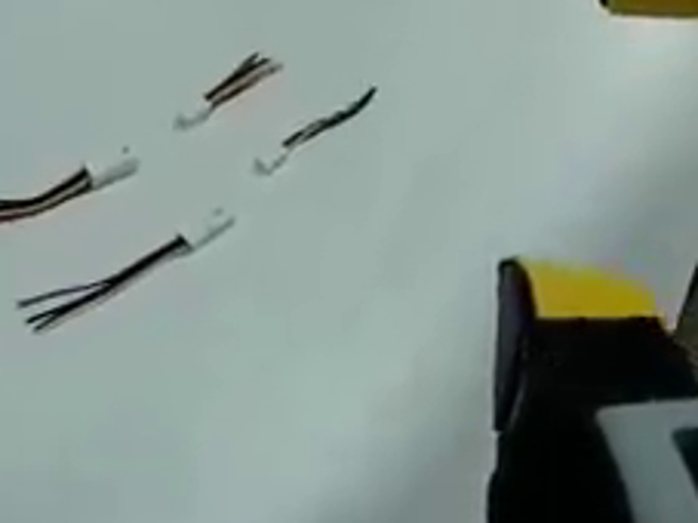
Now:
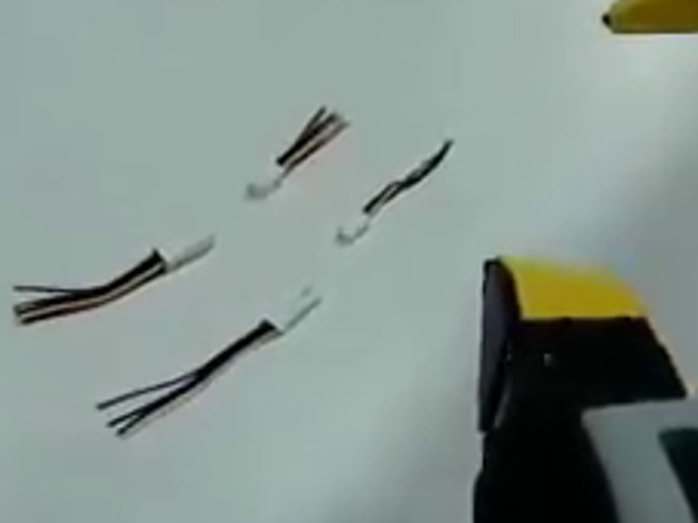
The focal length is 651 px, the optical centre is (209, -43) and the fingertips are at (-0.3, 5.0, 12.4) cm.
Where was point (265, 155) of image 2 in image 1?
[195, 91]
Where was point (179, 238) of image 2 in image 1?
[107, 159]
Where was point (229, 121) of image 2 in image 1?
[166, 60]
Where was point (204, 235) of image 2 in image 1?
[130, 157]
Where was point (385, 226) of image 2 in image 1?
[304, 160]
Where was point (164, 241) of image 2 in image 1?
[93, 160]
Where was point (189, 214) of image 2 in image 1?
[119, 137]
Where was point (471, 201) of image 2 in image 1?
[396, 148]
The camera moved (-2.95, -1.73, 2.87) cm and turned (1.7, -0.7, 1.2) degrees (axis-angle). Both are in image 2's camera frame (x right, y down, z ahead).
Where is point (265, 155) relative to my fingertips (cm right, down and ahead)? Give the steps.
In image 1: (195, 91)
Lens distortion: small
With the camera's turn undone = (195, 91) rotated by (-1.7, 0.7, -1.2) degrees = (206, 111)
Parallax in x = 206 - 265 = -59 px
Pixels from centre = 206 - 209 = -3 px
Depth = (focal length · move right - pixels from centre · move ahead) / parallax = (651 · (-2.95) - (-3) · 2.87) / (-59) = (-1920.45 - (-8.61)) / (-59) = -1911.84 / (-59) = 32.4 cm
Right of the camera ≈ 2.9 cm
Down from the camera ≈ 10.2 cm
From the fingertips = (right, down, depth) - fingertips = (2.9, 10.2, 32.4) - (-0.3, 5.0, 12.4) = (3.2, 5.2, 20.0) cm
Between the fingers? no
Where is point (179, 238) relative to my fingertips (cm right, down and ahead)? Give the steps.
In image 1: (107, 159)
Lens distortion: large, but it has little effect on this depth
With the camera's turn undone = (107, 159) rotated by (-1.7, 0.7, -1.2) degrees = (119, 182)
Parallax in x = 119 - 179 = -60 px
Pixels from centre = 119 - 209 = -90 px
Depth = (focal length · move right - pixels from centre · move ahead) / parallax = (651 · (-2.95) - (-90) · 2.87) / (-60) = (-1920.45 - (-258.3)) / (-60) = -1662.15 / (-60) = 27.7 cm
Right of the camera ≈ -1.3 cm
Down from the camera ≈ 12.8 cm
From the fingertips = (right, down, depth) - fingertips = (-1.3, 12.8, 27.7) - (-0.3, 5.0, 12.4) = (-1.0, 7.8, 15.3) cm
Between the fingers? no
